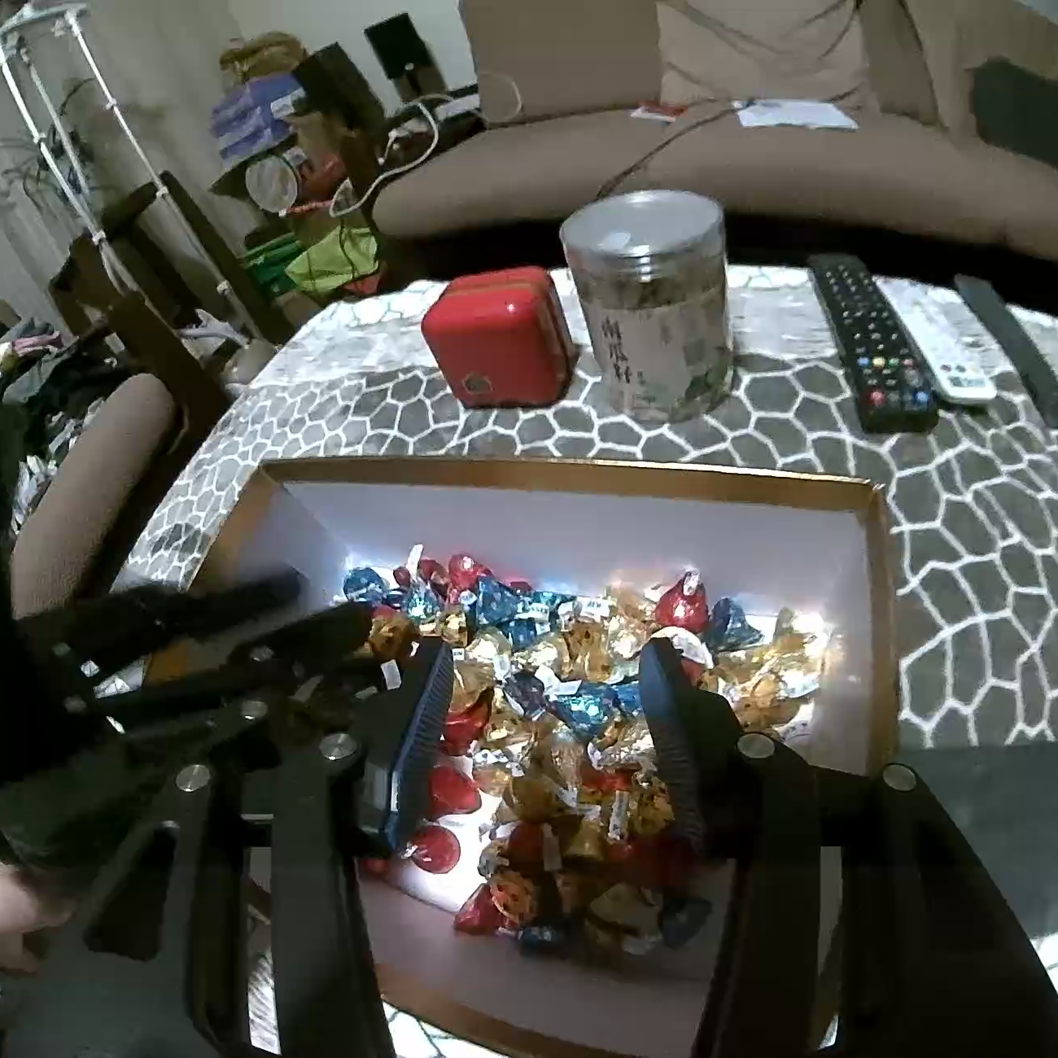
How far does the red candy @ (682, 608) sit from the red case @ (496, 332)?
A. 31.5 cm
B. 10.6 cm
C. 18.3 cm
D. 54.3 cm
C
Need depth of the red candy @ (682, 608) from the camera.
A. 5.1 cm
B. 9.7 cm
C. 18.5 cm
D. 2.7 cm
C
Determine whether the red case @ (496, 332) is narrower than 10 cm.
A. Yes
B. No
A
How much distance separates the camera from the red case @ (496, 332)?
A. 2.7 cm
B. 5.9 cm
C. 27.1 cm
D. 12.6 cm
C
